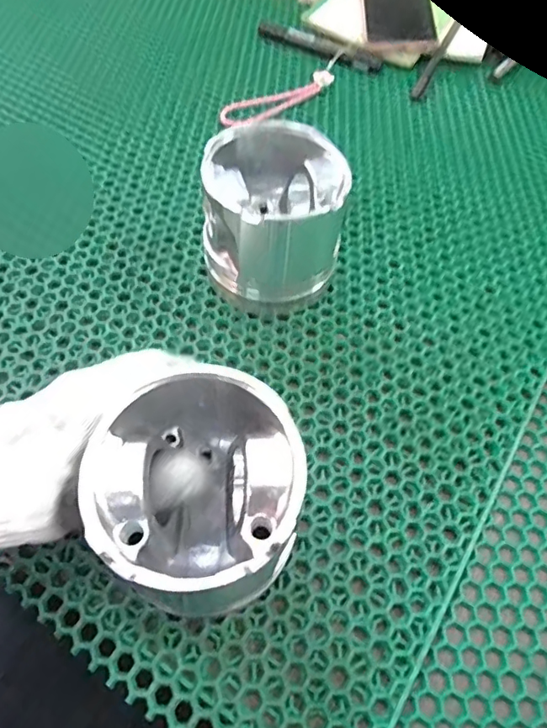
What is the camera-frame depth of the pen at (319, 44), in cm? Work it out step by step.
Edges: (258, 25), (381, 66)
Real span parallel to the image plane ~ 13.7 cm
Span in pixels = sqrt((381 - 258)**2 + (66 - 25)**2) = 130 px
Focal length ~ 520 px
Depth = focal length * real span / span in pixels = 520 * 13.7 / 130 = 54.8 cm
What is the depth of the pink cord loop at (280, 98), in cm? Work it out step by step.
Edges: (219, 115), (348, 50)
Real span parallel to the image plane ~ 14.2 cm
Span in pixels = sqrt((348 - 219)**2 + (115 - 50)**2) = 144 px
Depth = focal length * real span / span in pixels = 520 * 14.2 / 144 = 51.3 cm
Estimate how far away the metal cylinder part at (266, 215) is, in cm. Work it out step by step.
Edges: (276, 119), (276, 311)
Real span parallel to the image plane ~ 13.0 cm
Span in pixels = 311 - 119 = 192 px
Depth = focal length * real span / span in pixels = 520 * 13.0 / 192 = 35.2 cm
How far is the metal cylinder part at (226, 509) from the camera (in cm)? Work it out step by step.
Edges: (197, 362), (197, 617)
Real span parallel to the image plane ~ 12.4 cm
Span in pixels = 617 - 362 = 255 px
Depth = focal length * real span / span in pixels = 520 * 12.4 / 255 = 25.3 cm
